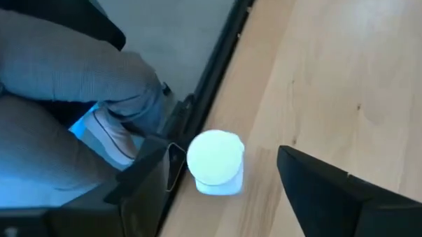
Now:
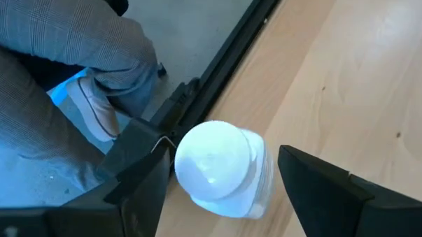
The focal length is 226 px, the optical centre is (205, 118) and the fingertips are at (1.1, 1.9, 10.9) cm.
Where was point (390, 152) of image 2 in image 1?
[353, 123]
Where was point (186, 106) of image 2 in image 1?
[186, 118]
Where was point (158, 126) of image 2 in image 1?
[166, 136]
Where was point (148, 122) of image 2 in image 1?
[159, 134]
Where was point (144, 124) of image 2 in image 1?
[156, 136]
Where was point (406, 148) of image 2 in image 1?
[366, 118]
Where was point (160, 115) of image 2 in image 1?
[167, 127]
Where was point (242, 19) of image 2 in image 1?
[220, 39]
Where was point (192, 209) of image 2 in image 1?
[203, 198]
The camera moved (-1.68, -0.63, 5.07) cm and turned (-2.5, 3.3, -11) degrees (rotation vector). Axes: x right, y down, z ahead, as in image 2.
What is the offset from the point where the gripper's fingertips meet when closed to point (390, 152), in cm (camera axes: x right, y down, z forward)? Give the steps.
Match in image 1: (353, 123)
Lens distortion: small
With the camera's turn undone = (353, 123) rotated by (2.5, -3.3, 11) degrees = (332, 139)
Shift in x = 332 − 390 = -58 px
Pixels from centre = 332 − 205 = 127 px
Depth = (focal length × move right − pixels from centre × move ahead) / shift = (226 × (-1.68) − 127 × 5.07) / (-58) = (-379.68 − 643.89) / (-58) = -1023.57 / (-58) = 17.6 cm
Right of the camera ≈ 14.6 cm
Down from the camera ≈ 2.7 cm
Offset = (right, down, depth) − fingertips = (14.6, 2.7, 17.6) − (1.1, 1.9, 10.9) = (13.5, 0.8, 6.7) cm
Is that point where the fingertips would close? no
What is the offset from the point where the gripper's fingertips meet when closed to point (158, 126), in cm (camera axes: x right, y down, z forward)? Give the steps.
Match in image 1: (166, 136)
Lens distortion: small
With the camera's turn undone = (166, 136) rotated by (2.5, -3.3, 11) degrees = (151, 117)
Shift in y = 117 − 126 = -9 px, too small to triangulate
Depth by eye ≈ 15.4 cm
Right of the camera = (x − centre x) × depth / focal length = (158 − 205) × 15.4 / 226 = -3.2 cm
Down from the camera = (y − centre y) × depth / focal length = (126 − 118) × 15.4 / 226 = 0.5 cm
Offset = (right, down, depth) − fingertips = (-3.2, 0.5, 15.4) − (1.1, 1.9, 10.9) = (-4.3, -1.4, 4.5) cm
Is that point where the fingertips would close? no
